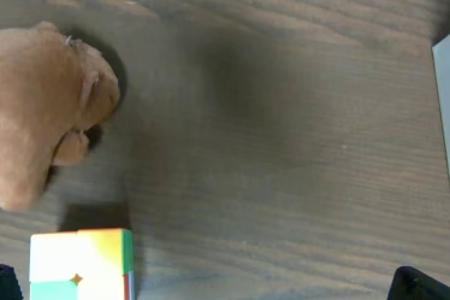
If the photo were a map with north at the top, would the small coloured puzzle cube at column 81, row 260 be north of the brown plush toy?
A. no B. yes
A
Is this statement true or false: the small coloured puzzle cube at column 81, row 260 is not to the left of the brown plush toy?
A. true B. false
A
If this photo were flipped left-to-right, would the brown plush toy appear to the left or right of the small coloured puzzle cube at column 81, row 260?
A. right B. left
A
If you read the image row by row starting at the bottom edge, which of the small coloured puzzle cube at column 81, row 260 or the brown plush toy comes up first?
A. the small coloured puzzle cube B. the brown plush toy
A
